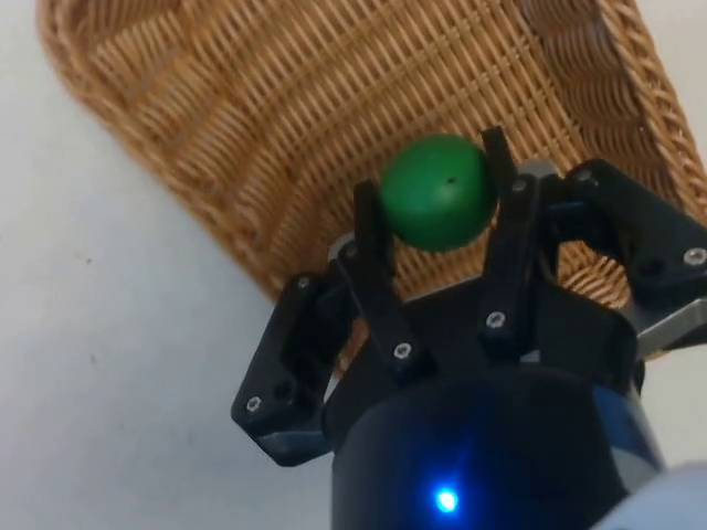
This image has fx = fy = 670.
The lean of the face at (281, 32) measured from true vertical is 86 deg.
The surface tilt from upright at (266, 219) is 22 deg.
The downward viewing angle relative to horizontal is 58 deg.
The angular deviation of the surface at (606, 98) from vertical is 21 deg.
